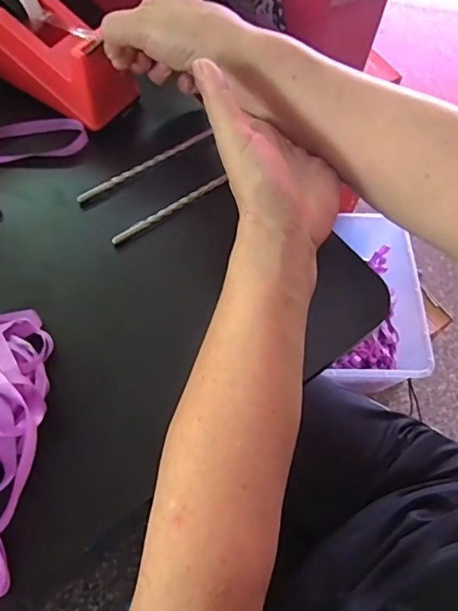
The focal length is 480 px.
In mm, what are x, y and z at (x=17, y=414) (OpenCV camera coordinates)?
(-123, 64, 274)

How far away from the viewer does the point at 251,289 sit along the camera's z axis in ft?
0.929

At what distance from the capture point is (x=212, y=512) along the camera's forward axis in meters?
0.227

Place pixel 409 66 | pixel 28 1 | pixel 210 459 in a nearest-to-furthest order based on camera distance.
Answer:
pixel 210 459
pixel 28 1
pixel 409 66

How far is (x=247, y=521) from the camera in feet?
0.765

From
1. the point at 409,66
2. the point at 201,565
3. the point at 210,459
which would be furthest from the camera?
the point at 409,66

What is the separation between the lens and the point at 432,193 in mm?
302

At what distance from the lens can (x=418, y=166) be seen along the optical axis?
0.299m

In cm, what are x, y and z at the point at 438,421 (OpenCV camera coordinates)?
(48.7, 27.1, 110.5)

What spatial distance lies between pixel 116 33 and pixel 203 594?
0.363 meters

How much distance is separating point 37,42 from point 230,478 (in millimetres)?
367

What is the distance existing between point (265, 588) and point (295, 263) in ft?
0.600

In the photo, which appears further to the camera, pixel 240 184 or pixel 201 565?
pixel 240 184

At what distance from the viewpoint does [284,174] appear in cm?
30.2

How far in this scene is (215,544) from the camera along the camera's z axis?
0.726 ft

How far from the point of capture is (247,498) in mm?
236

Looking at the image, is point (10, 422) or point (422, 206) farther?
point (422, 206)

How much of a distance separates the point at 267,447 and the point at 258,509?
0.033m

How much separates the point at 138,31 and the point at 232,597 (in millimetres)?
359

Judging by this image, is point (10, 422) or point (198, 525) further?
point (10, 422)

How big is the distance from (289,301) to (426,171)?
0.376 feet

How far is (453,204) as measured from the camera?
0.297 m

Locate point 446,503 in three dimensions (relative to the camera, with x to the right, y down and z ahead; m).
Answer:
(0.187, 0.170, 0.402)
